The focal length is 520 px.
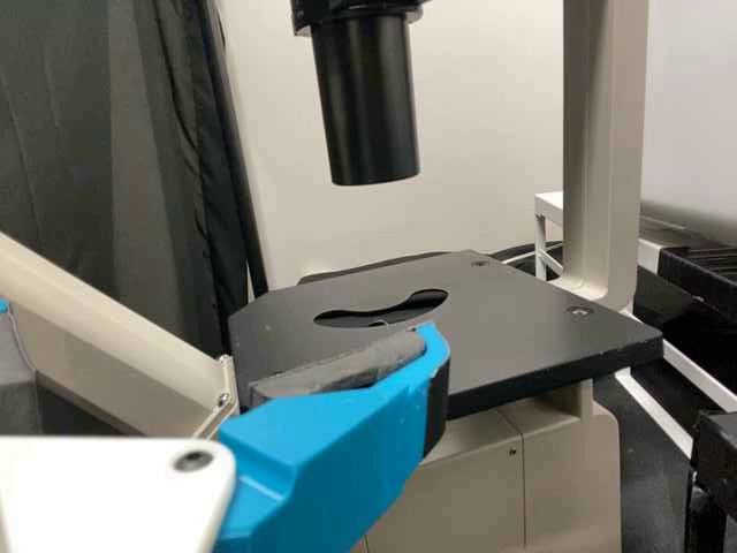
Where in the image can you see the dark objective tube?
(366, 104)

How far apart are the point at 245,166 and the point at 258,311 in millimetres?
553

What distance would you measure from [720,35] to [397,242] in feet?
1.85

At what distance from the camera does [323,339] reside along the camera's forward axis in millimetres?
245

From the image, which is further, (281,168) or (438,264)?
(281,168)

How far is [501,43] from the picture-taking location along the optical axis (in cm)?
74.8

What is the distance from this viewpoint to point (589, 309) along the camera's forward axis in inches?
9.76

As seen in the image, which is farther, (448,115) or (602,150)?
(448,115)

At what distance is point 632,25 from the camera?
0.25 m

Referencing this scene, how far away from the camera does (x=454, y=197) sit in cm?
80.9

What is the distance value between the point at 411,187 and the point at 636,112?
0.55m

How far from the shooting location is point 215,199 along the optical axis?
2.596 feet

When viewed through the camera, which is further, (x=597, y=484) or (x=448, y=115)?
(x=448, y=115)

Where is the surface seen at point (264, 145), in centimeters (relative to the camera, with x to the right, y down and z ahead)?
(-15.1, -19.1, 78.4)

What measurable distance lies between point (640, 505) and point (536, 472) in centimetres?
11.1

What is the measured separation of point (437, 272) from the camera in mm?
313

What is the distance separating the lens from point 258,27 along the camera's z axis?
28.91 inches

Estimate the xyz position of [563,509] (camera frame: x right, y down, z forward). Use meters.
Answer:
(0.103, 0.122, 0.268)
